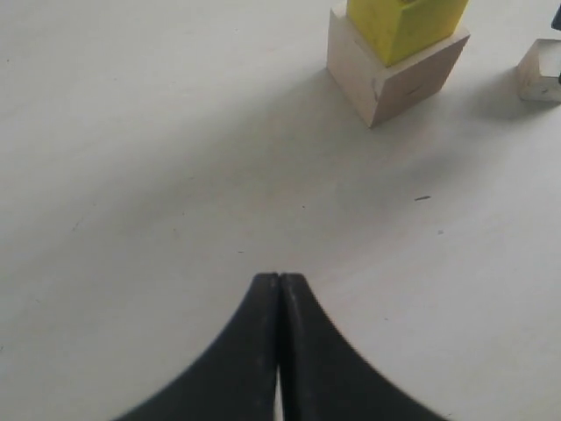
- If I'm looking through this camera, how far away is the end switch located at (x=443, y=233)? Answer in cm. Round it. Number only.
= not in the image
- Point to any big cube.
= (x=394, y=74)
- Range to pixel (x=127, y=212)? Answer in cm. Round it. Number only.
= 39
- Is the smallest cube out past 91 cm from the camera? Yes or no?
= no
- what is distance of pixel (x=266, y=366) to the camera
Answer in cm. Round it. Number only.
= 7
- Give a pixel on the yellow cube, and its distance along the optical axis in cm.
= (x=403, y=23), 29 cm
